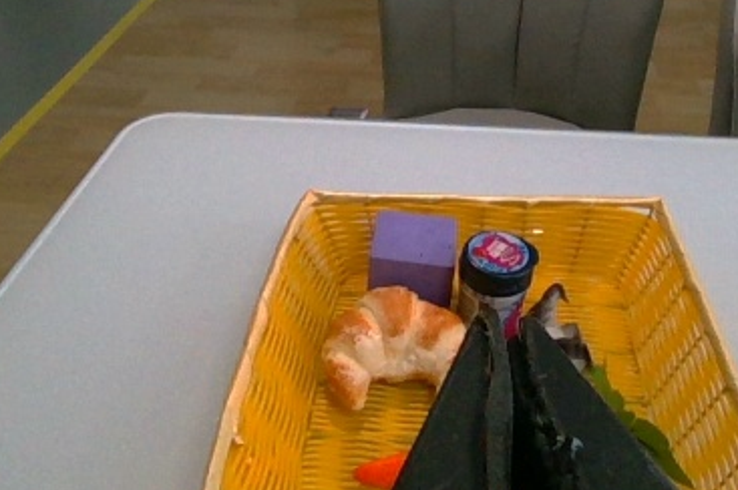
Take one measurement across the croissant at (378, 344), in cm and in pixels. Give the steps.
True span ≈ 9.0 cm
Opposite edges: (323, 361), (458, 321)
Span in the image = √((458 - 323)² + (361 - 321)²) = 141 px
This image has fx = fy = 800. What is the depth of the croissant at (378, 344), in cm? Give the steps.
Distance = focal length · true span / span in the image = 800 · 9.0 / 141 = 51.1 cm
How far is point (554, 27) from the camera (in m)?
1.202
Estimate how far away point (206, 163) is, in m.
0.802
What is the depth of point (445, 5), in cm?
121.8
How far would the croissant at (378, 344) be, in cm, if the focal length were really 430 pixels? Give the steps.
Distance = focal length · true span / span in the image = 430 · 9.0 / 141 = 27.4 cm
